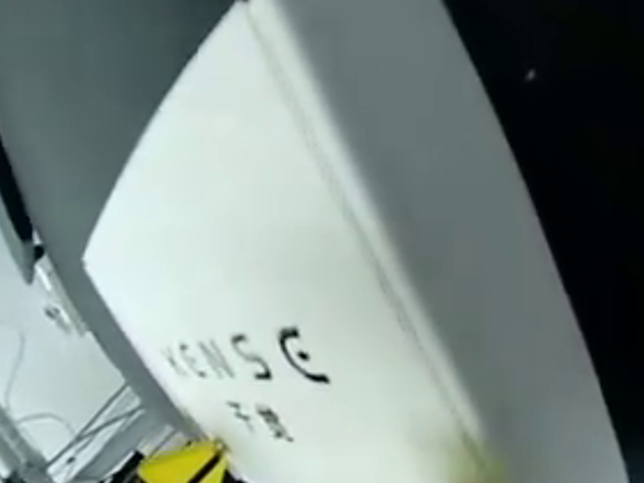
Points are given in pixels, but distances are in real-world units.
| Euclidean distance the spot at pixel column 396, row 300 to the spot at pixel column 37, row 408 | 130 in |
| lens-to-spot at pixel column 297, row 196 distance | 3 in |
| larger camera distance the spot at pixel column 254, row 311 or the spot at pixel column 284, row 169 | the spot at pixel column 254, row 311 |
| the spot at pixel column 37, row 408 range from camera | 102 in |
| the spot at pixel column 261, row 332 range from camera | 4 in |
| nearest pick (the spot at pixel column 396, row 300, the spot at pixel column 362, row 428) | the spot at pixel column 396, row 300 |
